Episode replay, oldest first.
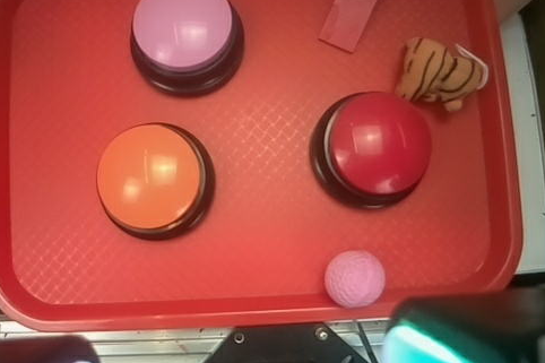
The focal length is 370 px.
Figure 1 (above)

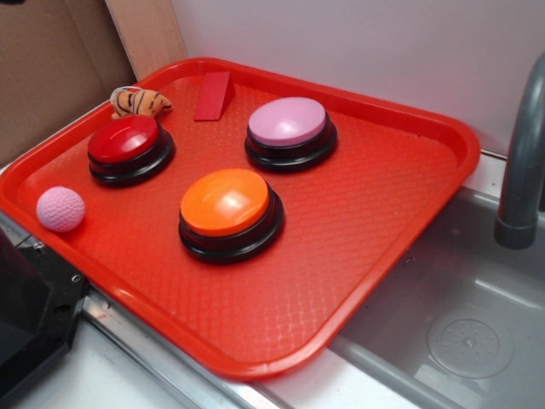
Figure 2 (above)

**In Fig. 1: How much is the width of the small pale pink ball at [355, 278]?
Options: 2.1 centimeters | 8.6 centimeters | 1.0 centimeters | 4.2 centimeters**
4.2 centimeters

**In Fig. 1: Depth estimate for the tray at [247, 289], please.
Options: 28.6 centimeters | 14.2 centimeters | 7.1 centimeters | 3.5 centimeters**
28.6 centimeters

